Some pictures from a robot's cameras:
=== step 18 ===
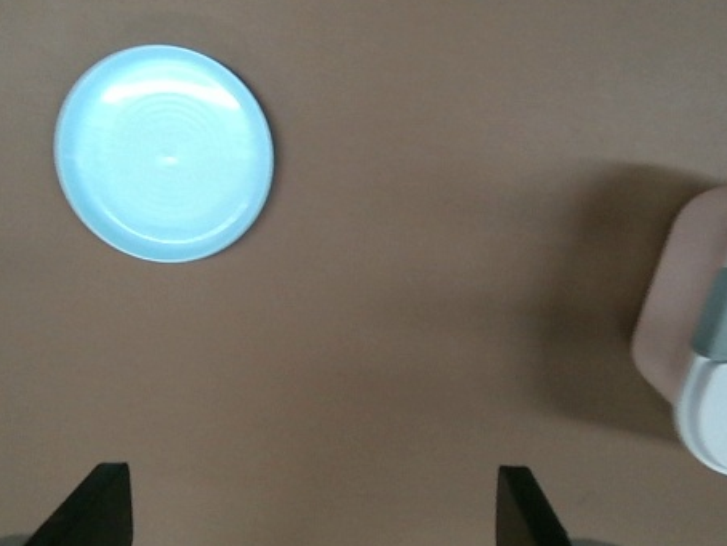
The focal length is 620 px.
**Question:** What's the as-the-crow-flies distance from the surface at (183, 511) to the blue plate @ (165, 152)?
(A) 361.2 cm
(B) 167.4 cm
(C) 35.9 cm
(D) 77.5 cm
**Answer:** (C) 35.9 cm

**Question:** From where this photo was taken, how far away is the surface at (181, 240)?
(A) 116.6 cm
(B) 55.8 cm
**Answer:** (B) 55.8 cm

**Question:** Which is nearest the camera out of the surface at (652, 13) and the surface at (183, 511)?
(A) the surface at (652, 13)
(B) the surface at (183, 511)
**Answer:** (A) the surface at (652, 13)

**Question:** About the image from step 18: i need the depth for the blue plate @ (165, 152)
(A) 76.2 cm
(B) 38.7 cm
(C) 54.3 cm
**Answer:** (C) 54.3 cm

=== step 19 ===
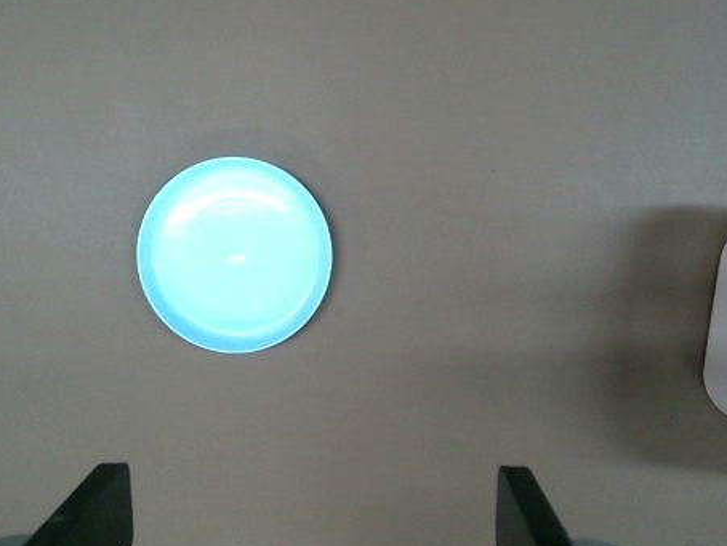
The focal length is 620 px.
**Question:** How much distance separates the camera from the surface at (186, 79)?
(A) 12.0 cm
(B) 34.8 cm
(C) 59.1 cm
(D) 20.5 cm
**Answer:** (C) 59.1 cm

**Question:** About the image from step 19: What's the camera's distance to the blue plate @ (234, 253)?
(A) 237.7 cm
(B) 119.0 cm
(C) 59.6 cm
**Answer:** (C) 59.6 cm

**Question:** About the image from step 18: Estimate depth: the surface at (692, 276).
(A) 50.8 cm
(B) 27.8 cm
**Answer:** (A) 50.8 cm

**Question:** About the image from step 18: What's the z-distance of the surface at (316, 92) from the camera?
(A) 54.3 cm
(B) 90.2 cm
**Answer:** (A) 54.3 cm

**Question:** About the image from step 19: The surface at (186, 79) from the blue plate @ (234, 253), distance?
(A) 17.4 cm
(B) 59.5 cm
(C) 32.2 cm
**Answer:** (A) 17.4 cm

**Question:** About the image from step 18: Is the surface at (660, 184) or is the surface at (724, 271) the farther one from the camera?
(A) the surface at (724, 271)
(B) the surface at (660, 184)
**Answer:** (B) the surface at (660, 184)

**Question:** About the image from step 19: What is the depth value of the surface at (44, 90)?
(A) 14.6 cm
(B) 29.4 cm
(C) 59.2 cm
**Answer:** (C) 59.2 cm

